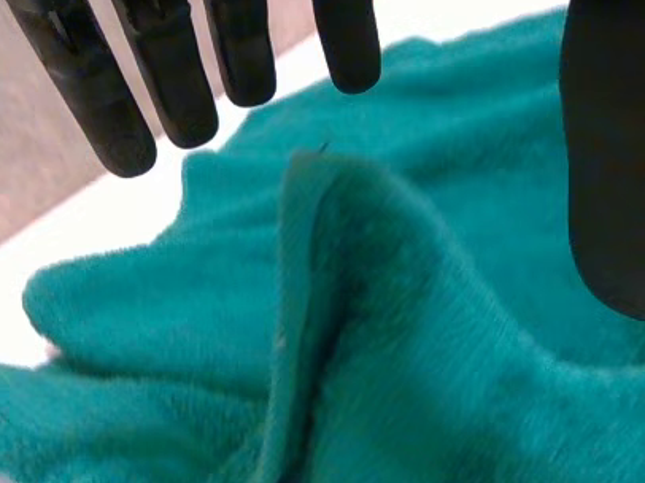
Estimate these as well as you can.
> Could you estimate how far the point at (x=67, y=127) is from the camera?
Around 61.0 cm
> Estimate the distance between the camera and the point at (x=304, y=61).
Around 68.0 cm
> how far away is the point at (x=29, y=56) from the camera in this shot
Around 57.6 cm
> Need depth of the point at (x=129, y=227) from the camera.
Around 50.1 cm
